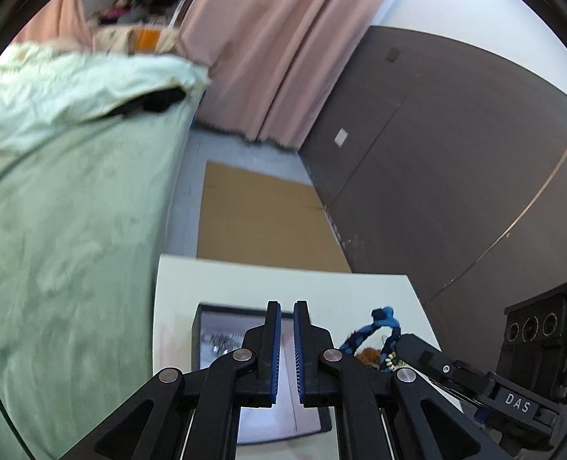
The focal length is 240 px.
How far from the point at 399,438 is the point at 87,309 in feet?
0.847

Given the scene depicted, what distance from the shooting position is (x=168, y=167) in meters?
0.389

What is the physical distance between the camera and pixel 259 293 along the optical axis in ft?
0.894

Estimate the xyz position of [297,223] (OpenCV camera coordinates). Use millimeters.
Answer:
(68, -31, 1142)

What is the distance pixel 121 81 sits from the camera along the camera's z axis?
0.413 m

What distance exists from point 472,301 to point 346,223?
2.314ft

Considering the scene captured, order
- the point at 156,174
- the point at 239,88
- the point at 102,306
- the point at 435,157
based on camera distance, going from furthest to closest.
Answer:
the point at 239,88, the point at 435,157, the point at 156,174, the point at 102,306

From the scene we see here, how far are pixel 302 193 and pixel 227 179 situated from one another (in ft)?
1.429

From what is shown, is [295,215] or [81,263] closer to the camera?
[81,263]

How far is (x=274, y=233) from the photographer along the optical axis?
1028mm

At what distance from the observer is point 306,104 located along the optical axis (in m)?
1.380

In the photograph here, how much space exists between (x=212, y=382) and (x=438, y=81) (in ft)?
3.709

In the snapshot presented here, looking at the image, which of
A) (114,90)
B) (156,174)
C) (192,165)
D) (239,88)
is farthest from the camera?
(239,88)

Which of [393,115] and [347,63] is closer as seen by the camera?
[393,115]

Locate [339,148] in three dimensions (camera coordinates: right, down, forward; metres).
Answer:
(0.316, -0.462, 1.277)

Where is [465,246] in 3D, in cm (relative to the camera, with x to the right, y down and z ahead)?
(56.3, 4.1, 58.4)

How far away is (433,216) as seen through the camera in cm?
71.2

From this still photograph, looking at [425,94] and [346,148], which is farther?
[346,148]

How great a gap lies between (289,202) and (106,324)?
1.114 meters

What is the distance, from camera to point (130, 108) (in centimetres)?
41.9

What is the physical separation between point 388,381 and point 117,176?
0.406 meters

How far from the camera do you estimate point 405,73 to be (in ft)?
2.800

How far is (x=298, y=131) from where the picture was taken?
1549mm
